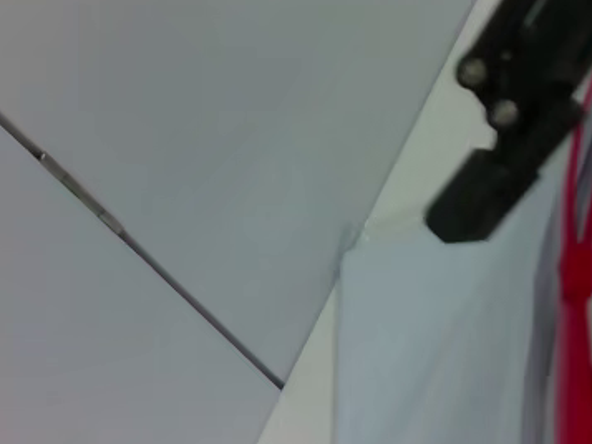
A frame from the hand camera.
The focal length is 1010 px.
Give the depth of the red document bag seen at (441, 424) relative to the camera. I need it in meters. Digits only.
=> 0.413
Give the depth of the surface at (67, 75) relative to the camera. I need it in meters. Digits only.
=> 0.384
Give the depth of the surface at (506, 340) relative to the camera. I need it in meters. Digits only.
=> 0.421
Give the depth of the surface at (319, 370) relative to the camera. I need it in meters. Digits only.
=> 0.473
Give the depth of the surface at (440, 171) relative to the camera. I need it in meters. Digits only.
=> 0.514
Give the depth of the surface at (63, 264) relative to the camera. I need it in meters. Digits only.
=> 0.387
